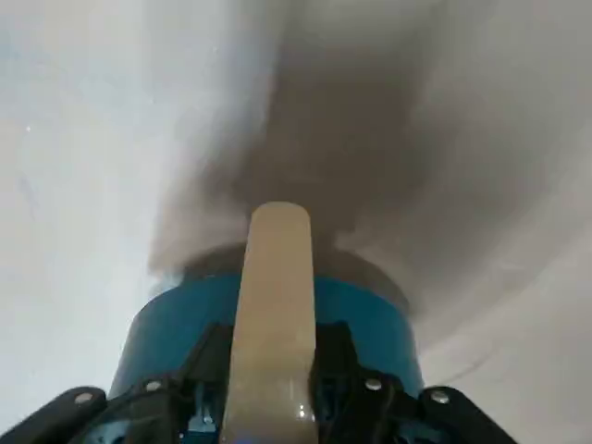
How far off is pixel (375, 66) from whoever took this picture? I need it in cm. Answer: Approx. 16.2 cm
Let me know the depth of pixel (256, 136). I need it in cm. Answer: Approx. 18.7 cm
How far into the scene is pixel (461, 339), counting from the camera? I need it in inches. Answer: Approx. 12.9 in
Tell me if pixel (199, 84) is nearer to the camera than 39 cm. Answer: Yes
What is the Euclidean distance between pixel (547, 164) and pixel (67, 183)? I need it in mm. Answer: Approx. 275 mm
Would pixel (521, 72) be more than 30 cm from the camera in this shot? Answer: No
